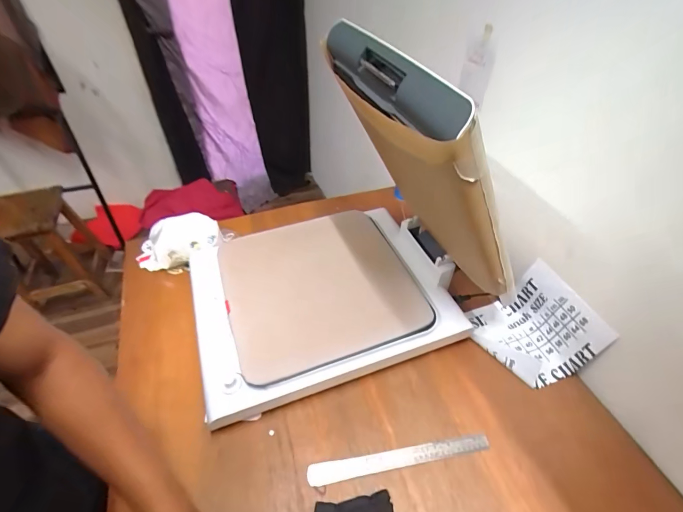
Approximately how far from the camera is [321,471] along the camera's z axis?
610 mm

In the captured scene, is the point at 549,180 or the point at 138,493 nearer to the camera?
the point at 138,493

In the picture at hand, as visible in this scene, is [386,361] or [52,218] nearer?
[386,361]

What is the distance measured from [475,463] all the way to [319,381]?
31.1 cm

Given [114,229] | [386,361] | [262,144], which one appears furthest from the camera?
[262,144]

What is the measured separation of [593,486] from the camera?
0.588m

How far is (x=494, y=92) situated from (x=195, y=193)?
1207 millimetres

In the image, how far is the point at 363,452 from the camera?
638 mm

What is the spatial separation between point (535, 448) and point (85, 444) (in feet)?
2.273

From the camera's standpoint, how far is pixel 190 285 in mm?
875

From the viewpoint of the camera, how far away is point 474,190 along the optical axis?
0.447 m

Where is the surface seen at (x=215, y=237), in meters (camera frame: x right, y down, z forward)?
(-0.354, -0.051, 0.984)

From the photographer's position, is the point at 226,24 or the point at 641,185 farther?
the point at 226,24

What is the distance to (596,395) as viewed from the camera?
683 mm

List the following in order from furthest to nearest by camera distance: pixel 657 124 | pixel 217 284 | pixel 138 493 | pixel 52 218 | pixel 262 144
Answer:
1. pixel 262 144
2. pixel 52 218
3. pixel 657 124
4. pixel 217 284
5. pixel 138 493

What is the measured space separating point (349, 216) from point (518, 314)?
482mm

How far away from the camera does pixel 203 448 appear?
0.647 meters

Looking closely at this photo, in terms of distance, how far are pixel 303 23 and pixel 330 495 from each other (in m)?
1.657

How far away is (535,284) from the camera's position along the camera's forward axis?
31.86 inches

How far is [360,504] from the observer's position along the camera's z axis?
1.840ft

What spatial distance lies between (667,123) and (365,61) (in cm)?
105.1

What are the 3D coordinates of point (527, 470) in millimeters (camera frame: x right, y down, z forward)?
(324, 374, 616)

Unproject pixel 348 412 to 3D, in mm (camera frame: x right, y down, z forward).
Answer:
(13, 300, 678)
